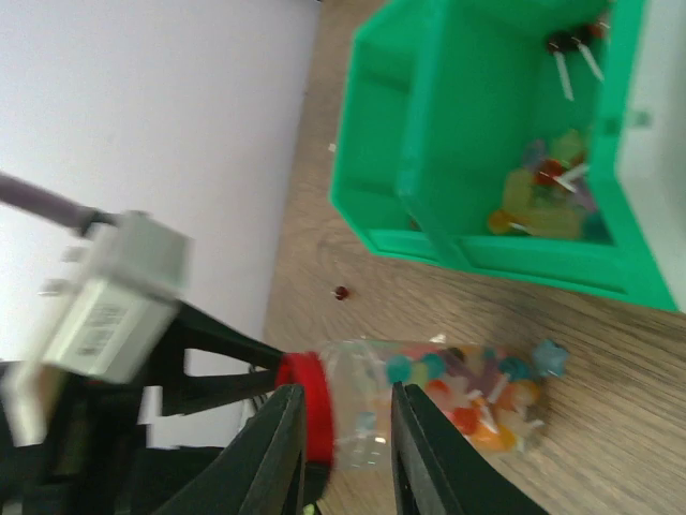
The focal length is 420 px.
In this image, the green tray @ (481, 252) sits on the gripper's right.
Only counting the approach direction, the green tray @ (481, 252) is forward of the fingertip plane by one hundred thirty-eight millimetres.
